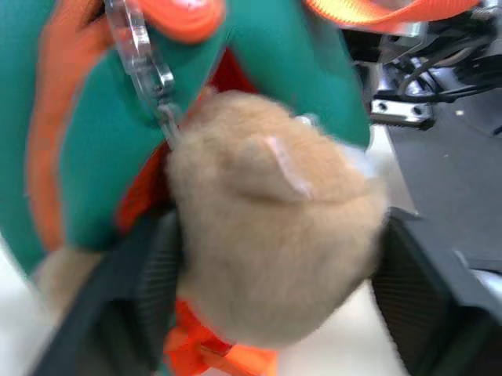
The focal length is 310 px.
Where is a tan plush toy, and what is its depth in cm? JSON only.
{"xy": [267, 251], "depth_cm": 6.9}
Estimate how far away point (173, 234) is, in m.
0.077
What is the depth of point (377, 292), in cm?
8.5
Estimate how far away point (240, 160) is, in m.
0.070
